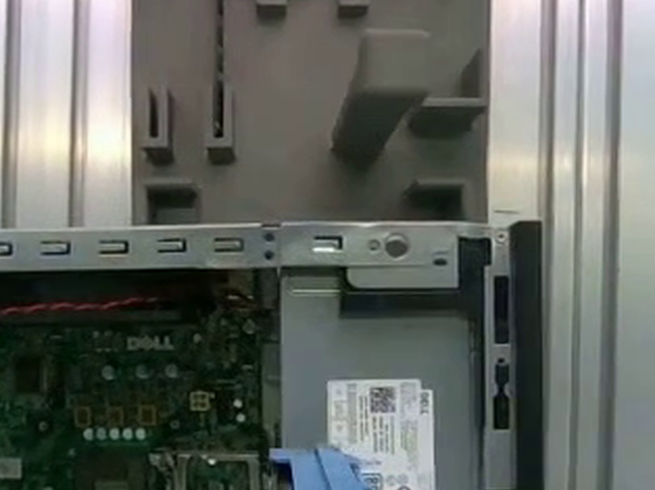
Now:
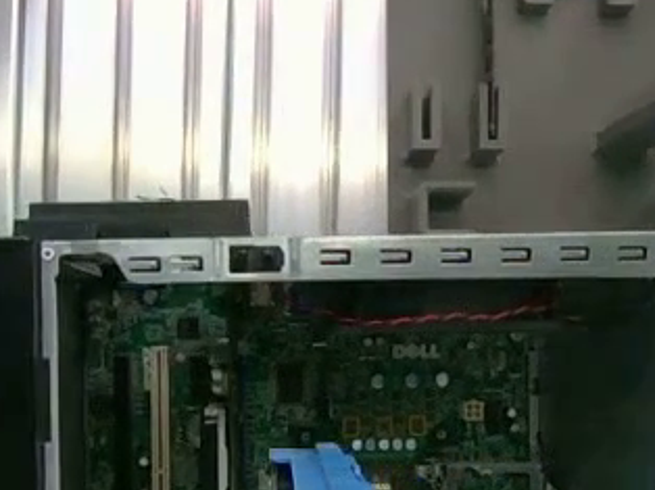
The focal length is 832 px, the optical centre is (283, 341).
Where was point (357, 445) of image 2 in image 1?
[89, 434]
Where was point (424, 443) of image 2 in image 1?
[159, 432]
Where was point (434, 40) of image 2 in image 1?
[175, 40]
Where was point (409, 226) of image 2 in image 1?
[139, 221]
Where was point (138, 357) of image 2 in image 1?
out of view
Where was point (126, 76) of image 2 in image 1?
out of view
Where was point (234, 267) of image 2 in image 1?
out of view
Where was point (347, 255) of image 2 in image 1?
out of view
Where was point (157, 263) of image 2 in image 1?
out of view
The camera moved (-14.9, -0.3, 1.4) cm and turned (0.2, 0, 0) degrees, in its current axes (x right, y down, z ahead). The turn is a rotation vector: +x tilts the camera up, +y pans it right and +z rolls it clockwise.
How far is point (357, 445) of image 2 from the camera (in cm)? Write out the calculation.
Same point in image 1: (89, 434)
Lens distortion: small
With the camera's turn undone = (89, 434) rotated by (-0.2, 0, 0) degrees = (89, 437)
Shift in x = 89 - 357 = -268 px
Pixels from centre = 89 - 283 = -194 px
Depth = (focal length * move right - pixels from centre * move ahead) / shift = (832 * (-14.9) - (-194) * 1.4) / (-268) = (-12396.8 - (-271.6)) / (-268) = -12125.2 / (-268) = 45.2 cm
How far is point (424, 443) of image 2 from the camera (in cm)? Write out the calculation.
Same point in image 1: (159, 432)
Lens distortion: small
With the camera's turn undone = (159, 432) rotated by (-0.2, 0, 0) degrees = (159, 435)
Shift in x = 159 - 424 = -265 px
Pixels from centre = 159 - 283 = -124 px
Depth = (focal length * move right - pixels from centre * move ahead) / shift = (832 * (-14.9) - (-124) * 1.4) / (-265) = (-12396.8 - (-173.6)) / (-265) = -12223.2 / (-265) = 46.1 cm
